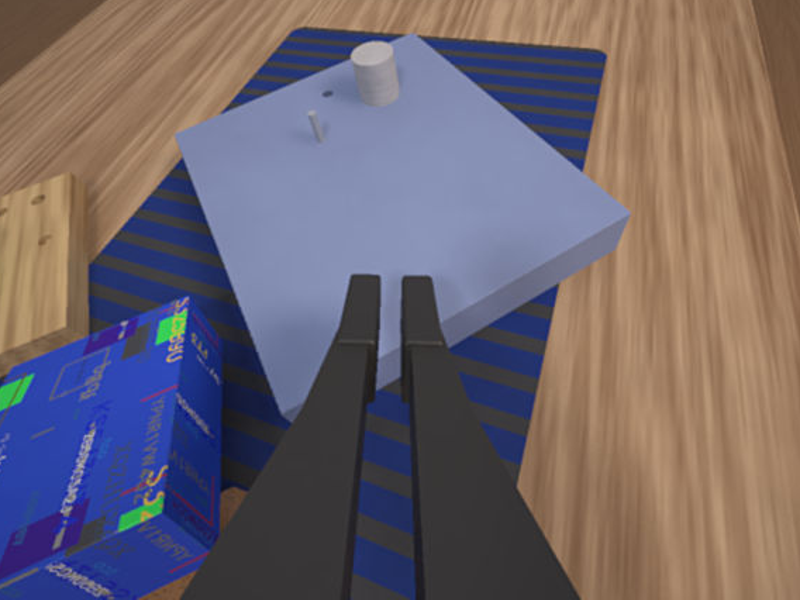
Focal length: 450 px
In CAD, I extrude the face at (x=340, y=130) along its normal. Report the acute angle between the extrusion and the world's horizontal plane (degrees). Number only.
90
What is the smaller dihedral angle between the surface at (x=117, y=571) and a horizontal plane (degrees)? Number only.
70
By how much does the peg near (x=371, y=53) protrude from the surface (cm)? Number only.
2.7
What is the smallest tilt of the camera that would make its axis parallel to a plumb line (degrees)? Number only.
31
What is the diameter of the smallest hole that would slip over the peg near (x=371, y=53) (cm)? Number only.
2.4
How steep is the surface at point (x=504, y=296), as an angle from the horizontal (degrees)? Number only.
90
